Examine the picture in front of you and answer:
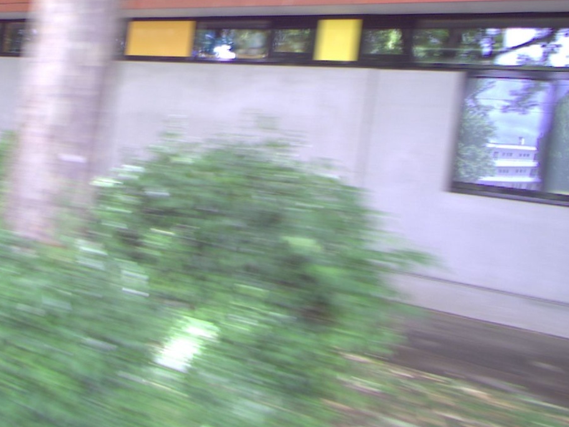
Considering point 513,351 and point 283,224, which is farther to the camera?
point 513,351

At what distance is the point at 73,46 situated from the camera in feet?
10.2

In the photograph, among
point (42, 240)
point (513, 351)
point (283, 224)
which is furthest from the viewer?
point (513, 351)

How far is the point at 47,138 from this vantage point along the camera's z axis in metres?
3.06

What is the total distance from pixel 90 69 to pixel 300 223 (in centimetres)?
141

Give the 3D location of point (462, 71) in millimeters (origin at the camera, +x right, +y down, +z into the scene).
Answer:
(2282, -1810, 8602)

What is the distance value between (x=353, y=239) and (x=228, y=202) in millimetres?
808

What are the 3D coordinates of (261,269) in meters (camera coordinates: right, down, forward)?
(-0.15, 0.33, 3.87)

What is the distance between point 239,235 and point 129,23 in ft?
4.70

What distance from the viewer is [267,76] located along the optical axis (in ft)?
31.2

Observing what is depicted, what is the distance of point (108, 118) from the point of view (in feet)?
10.7

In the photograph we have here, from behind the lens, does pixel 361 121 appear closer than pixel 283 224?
No

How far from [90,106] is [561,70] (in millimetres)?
6765

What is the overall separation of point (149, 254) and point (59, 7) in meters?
1.41

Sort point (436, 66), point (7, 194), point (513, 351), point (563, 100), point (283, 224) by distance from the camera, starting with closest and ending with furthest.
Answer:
point (7, 194), point (283, 224), point (513, 351), point (563, 100), point (436, 66)

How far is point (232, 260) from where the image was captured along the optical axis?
390 cm

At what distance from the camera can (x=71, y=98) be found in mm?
3082

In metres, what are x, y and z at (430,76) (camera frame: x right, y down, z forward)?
(1.90, -1.77, 8.67)

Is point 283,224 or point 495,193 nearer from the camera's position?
point 283,224

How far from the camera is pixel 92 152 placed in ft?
10.5

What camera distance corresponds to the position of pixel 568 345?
7.76m

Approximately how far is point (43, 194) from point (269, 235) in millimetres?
1429

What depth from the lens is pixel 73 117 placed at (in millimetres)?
3085
